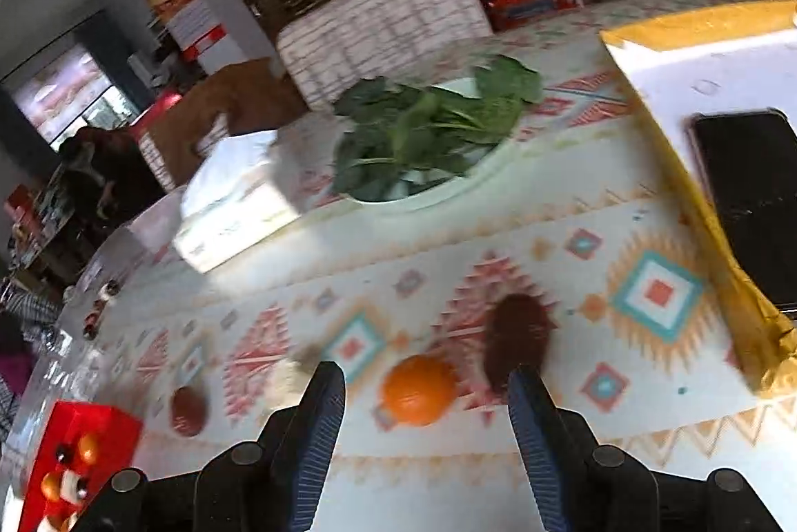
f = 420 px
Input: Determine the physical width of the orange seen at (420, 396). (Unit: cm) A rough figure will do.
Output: 3 cm.
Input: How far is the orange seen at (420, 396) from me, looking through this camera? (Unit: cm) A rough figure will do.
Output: 19 cm.
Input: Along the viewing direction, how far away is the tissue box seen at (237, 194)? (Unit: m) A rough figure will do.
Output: 0.39 m.
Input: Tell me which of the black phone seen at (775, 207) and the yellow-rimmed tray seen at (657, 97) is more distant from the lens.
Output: The yellow-rimmed tray.
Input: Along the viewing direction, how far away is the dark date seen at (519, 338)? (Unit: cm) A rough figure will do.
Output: 19 cm.
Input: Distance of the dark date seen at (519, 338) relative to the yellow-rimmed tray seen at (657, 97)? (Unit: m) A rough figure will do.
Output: 0.24 m.
